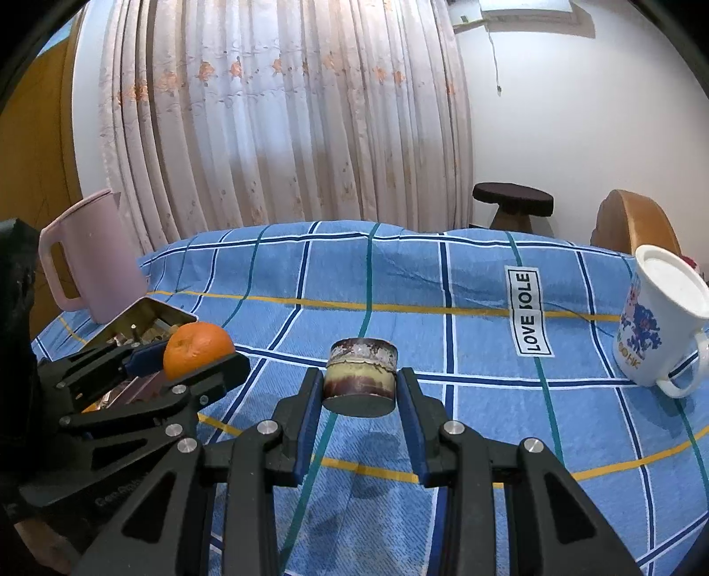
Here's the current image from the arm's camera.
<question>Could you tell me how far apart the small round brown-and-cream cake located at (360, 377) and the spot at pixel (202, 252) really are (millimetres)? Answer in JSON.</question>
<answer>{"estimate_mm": 363}</answer>
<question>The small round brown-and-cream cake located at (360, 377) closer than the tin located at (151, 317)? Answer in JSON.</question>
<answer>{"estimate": true}</answer>
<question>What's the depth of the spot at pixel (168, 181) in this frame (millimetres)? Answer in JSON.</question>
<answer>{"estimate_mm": 765}</answer>
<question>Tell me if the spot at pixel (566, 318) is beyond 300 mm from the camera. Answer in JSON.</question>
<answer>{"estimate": false}</answer>
